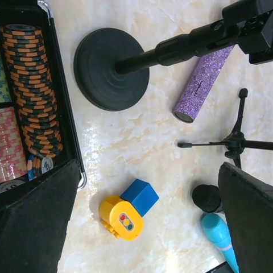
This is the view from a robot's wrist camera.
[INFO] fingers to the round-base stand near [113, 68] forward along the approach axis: 19.1 cm
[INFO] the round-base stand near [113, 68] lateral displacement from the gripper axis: 4.3 cm left
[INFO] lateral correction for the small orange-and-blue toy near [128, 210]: left
